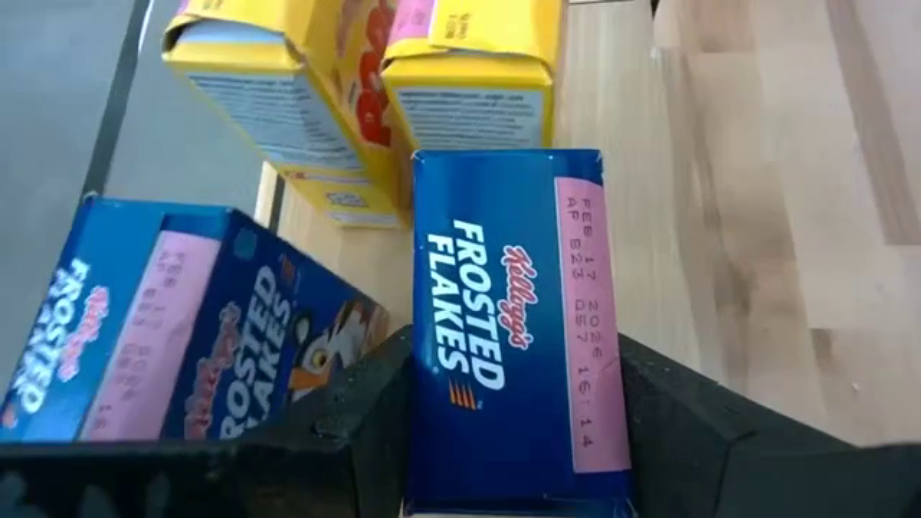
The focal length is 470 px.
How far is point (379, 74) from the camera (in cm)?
16.7
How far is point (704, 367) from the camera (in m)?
0.23
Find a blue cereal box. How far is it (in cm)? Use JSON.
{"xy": [520, 417], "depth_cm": 8.1}
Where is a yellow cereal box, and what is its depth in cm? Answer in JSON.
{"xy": [468, 76], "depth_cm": 10.8}
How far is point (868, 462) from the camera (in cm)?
4.0
